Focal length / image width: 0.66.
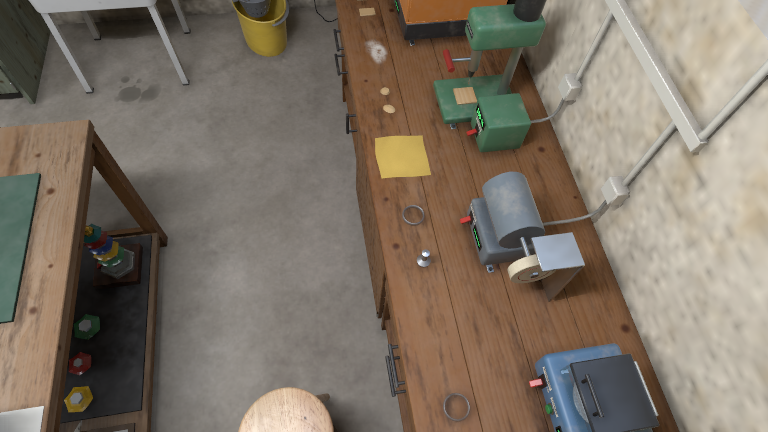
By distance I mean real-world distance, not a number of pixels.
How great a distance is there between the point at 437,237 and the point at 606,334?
0.527 metres

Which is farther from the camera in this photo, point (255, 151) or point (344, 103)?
point (344, 103)

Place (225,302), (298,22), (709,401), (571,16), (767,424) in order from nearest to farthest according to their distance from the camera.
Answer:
(767,424) < (709,401) < (571,16) < (225,302) < (298,22)

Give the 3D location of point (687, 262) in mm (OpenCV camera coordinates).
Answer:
(697, 107, 1178)

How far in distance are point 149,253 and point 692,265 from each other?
6.411ft

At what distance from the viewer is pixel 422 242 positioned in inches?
58.89

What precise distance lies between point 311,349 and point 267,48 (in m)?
1.720

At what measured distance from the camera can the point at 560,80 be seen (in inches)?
65.20

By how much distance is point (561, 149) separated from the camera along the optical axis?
1.693m

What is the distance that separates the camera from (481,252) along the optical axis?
1444mm

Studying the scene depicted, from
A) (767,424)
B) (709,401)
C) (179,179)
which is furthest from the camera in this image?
(179,179)

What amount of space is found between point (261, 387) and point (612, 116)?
1610 millimetres

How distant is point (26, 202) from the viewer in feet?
4.856

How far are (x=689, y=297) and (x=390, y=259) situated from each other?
29.29 inches

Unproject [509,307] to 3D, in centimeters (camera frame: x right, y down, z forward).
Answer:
(34.5, 25.1, 141.0)

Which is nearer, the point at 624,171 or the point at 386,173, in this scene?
the point at 624,171

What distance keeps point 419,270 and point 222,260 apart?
1.203m

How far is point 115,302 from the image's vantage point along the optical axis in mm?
2043

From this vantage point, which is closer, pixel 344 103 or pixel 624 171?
pixel 624 171

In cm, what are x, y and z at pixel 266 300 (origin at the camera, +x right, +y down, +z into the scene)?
(-51.2, 36.8, 223.8)

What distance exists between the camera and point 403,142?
65.79 inches

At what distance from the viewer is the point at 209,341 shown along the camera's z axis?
213.7cm

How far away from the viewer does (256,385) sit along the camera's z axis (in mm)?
2060
